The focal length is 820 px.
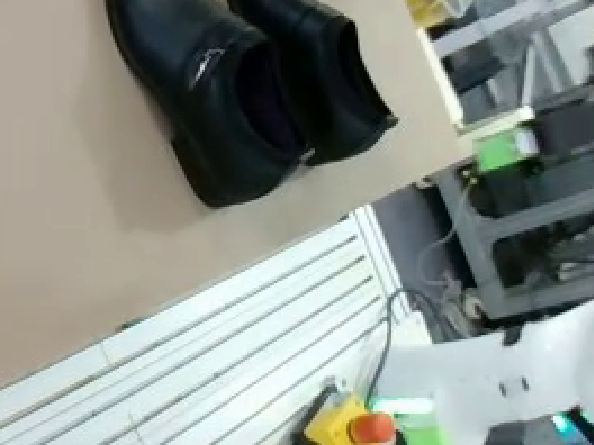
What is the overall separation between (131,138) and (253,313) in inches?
12.70

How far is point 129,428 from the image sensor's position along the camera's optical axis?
0.742m

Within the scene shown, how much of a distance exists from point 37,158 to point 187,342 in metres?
0.313

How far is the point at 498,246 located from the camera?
2930mm

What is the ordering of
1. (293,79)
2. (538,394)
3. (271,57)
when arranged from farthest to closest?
(538,394), (293,79), (271,57)

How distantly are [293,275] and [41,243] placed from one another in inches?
18.33

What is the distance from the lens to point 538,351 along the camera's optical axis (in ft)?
2.975

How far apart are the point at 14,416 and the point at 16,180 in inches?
8.74

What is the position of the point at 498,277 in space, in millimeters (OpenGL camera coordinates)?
(733, -195, -2896)

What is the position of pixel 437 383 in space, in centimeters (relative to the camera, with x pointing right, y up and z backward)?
(17.5, -19.4, -97.6)

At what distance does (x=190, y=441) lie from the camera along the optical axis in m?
0.796

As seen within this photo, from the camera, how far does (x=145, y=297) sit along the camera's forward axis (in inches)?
24.53

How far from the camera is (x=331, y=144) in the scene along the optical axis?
2.647 feet

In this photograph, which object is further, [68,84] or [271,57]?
[271,57]

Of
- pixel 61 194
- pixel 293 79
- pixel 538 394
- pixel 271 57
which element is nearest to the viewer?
pixel 61 194

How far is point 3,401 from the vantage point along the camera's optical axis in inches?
25.48

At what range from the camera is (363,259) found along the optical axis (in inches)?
43.78

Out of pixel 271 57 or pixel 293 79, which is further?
pixel 293 79

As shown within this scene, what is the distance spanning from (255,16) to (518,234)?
2292 mm

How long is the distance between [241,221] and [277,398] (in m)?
0.269

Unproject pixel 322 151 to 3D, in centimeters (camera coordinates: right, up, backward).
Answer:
(2.7, 7.1, -81.6)

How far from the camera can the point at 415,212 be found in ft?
9.239

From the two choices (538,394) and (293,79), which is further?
(538,394)
